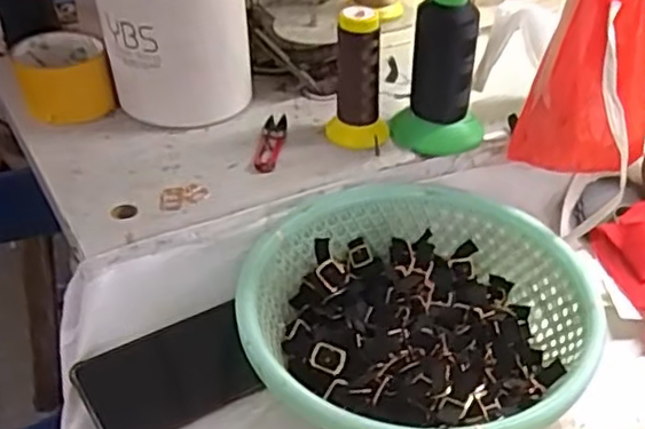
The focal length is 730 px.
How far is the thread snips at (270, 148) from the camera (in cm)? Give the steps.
Edges: (281, 114), (263, 174)
Physical size ≈ 5.7 cm
Size in the image = √((281 - 263)² + (174 - 114)²) = 63 px
Depth = focal length · physical size / size in the image = 730 · 5.7 / 63 = 66.0 cm
